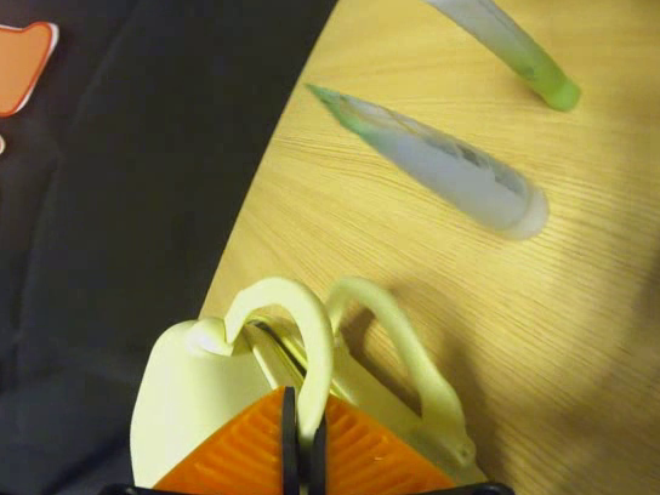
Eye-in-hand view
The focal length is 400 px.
[INFO] depth of the spot at pixel (137, 7): 46.4 centimetres.
[INFO] direct distance the spot at pixel (113, 364)–the spot at pixel (505, 30): 81.4 centimetres.
[INFO] greater camera distance (the spot at pixel (113, 364), the spot at pixel (626, 146)): The spot at pixel (113, 364).
[INFO] closer one (the spot at pixel (505, 30), the spot at pixel (305, 166)): The spot at pixel (505, 30).
[INFO] the spot at pixel (547, 38) distance to camera: 22.1 centimetres.
[INFO] camera depth of the spot at pixel (18, 354): 53.4 centimetres.
